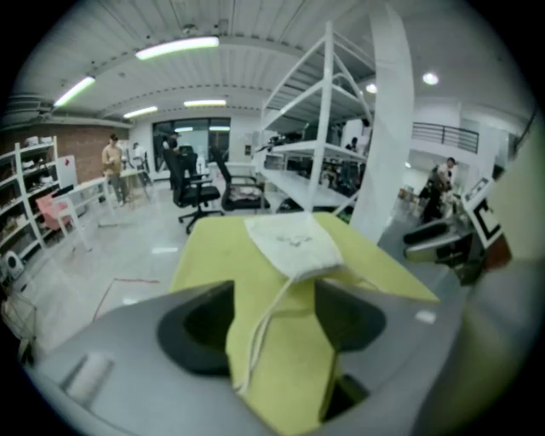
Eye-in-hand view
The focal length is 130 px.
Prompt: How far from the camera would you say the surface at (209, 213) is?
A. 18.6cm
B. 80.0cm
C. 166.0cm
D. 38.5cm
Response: C.

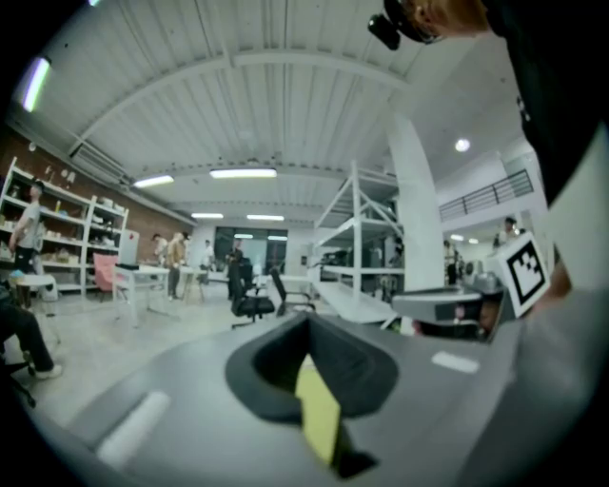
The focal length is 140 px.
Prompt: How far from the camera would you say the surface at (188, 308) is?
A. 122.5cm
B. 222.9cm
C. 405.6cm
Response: B.

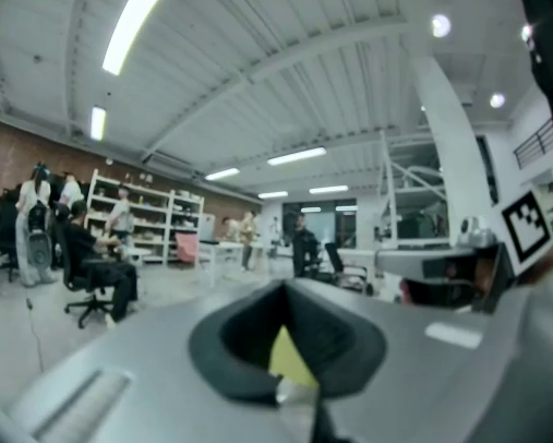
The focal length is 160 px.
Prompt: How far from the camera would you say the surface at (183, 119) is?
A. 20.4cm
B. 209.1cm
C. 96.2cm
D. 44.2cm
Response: B.

